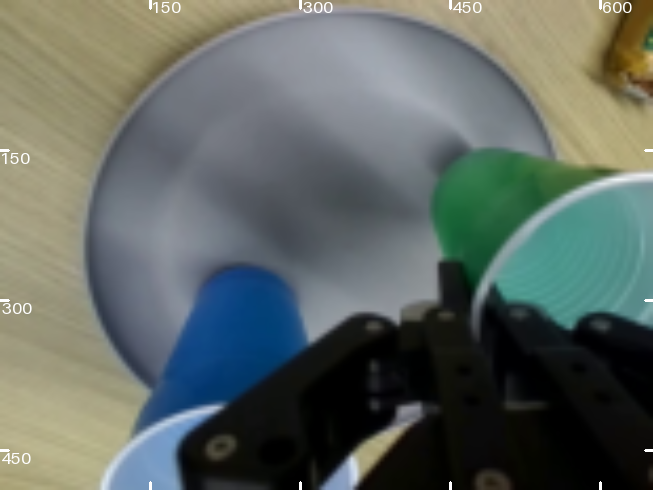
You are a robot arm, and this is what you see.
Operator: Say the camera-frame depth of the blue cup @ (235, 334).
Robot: About 21.6 cm.
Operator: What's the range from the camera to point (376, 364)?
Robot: About 11.8 cm.
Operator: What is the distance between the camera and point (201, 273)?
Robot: About 28.0 cm.
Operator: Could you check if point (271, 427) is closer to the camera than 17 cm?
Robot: Yes.
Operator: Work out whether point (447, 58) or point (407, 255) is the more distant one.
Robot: Point (407, 255).
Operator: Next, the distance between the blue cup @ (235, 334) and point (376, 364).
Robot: About 11.0 cm.
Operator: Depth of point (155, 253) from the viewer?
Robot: About 26.9 cm.
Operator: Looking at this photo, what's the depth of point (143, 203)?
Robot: About 25.4 cm.
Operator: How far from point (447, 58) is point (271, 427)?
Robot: About 20.7 cm.
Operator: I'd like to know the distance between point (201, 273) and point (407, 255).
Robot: About 11.8 cm.
